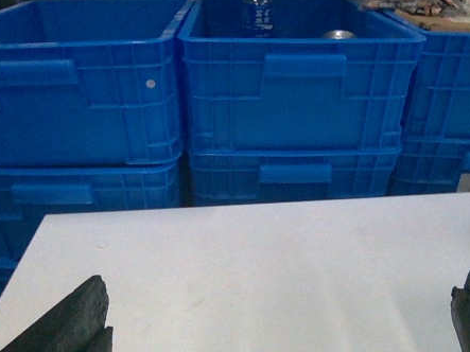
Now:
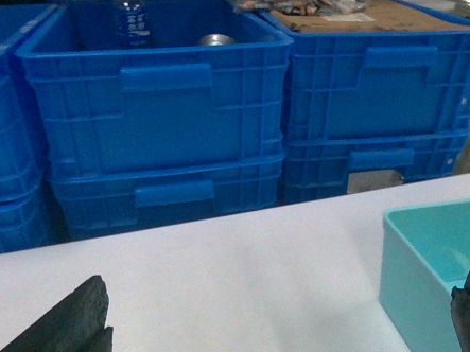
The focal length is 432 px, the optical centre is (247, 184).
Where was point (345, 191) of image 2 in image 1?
[455, 190]
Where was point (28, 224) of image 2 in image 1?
[169, 186]
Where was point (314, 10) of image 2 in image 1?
[438, 10]
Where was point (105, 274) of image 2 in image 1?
[236, 236]
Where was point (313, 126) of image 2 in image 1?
[431, 123]
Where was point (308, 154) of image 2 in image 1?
[422, 150]
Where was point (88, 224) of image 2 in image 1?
[214, 194]
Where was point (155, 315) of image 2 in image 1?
[283, 276]
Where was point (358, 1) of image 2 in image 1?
out of view
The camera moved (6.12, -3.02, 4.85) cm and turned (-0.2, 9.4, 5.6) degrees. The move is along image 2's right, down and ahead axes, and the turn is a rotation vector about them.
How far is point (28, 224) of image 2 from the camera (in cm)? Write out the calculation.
Match in image 1: (169, 186)
Lens distortion: small
With the camera's turn undone = (169, 186) rotated by (0.2, -9.4, -5.6) degrees = (94, 196)
Parallax in x = 94 - 28 = 66 px
Pixels from centre = 94 - 247 = -153 px
Depth = (focal length * move right - pixels from centre * move ahead) / parallax = (432 * 6.12 - (-153) * 4.85) / 66 = (2643.84 - (-742.05)) / 66 = 3385.89 / 66 = 51.3 cm
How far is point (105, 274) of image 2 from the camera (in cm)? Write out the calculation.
Match in image 1: (236, 236)
Lens distortion: small
With the camera's turn undone = (236, 236) rotated by (0.2, -9.4, -5.6) degrees = (169, 240)
Parallax in x = 169 - 105 = 64 px
Pixels from centre = 169 - 247 = -78 px
Depth = (focal length * move right - pixels from centre * move ahead) / parallax = (432 * 6.12 - (-78) * 4.85) / 64 = (2643.84 - (-378.3)) / 64 = 3022.14 / 64 = 47.2 cm
